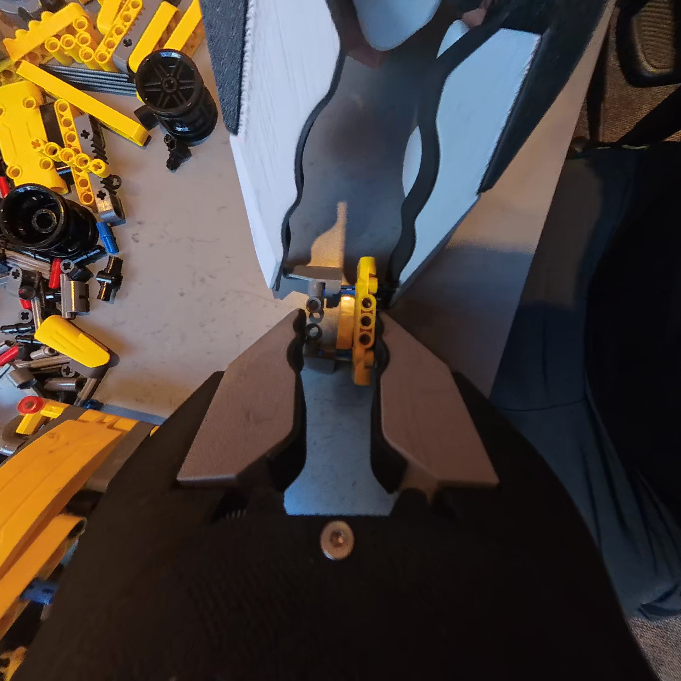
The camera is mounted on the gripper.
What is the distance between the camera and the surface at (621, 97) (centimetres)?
82 centimetres

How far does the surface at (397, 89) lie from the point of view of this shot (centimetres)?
16 centimetres

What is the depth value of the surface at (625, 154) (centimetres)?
27 centimetres

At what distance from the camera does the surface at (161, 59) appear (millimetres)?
136 millimetres

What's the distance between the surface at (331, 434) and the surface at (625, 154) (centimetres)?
37 centimetres

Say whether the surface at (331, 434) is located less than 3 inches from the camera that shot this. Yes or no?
no

